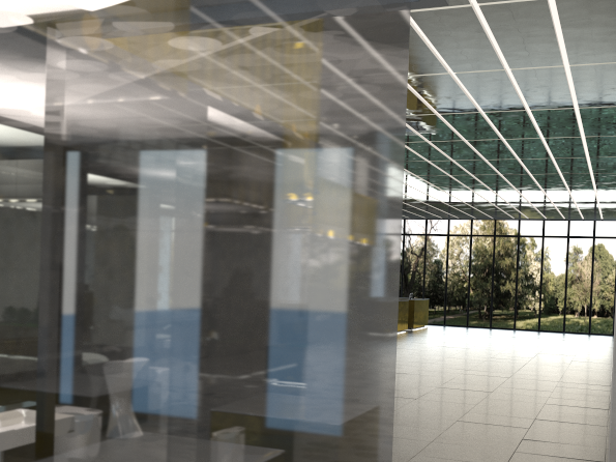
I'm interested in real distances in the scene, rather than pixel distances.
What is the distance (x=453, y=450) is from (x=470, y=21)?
19.8 ft

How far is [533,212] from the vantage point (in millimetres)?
44389

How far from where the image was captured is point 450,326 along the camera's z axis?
49685 millimetres

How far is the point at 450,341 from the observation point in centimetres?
3758

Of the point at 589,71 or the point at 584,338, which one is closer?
the point at 589,71

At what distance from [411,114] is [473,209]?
2513cm

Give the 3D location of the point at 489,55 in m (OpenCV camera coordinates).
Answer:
(2.69, -2.60, 14.07)

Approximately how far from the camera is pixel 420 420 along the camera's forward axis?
1593 cm

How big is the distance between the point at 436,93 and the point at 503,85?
1263 mm

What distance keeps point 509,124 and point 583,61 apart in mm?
5674

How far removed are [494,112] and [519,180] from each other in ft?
41.3

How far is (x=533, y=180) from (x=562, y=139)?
8896 millimetres

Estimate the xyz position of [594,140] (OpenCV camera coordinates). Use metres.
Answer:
(6.62, -2.05, 22.05)

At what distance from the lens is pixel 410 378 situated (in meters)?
22.6

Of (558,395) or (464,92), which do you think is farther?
(558,395)

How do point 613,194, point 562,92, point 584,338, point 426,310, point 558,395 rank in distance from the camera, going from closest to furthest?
point 562,92
point 558,395
point 613,194
point 584,338
point 426,310

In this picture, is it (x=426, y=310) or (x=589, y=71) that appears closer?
(x=589, y=71)

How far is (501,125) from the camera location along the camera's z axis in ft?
66.4

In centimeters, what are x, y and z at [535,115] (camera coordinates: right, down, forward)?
(455, -229, 1897)

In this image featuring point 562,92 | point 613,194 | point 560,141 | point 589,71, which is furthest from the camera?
point 613,194

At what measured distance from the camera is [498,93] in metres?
16.9

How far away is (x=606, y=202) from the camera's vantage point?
37977 millimetres

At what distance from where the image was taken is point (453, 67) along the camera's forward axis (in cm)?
1488
